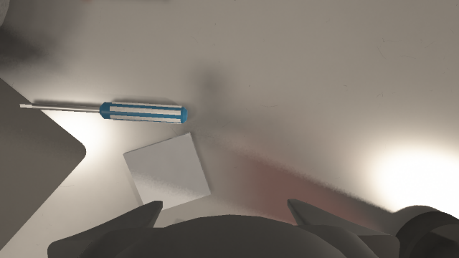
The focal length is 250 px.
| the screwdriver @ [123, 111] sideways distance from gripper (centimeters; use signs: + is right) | -9 |
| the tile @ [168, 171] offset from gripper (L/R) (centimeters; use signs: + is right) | -5 |
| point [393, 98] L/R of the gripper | right |
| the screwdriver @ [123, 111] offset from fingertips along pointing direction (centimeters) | 8 |
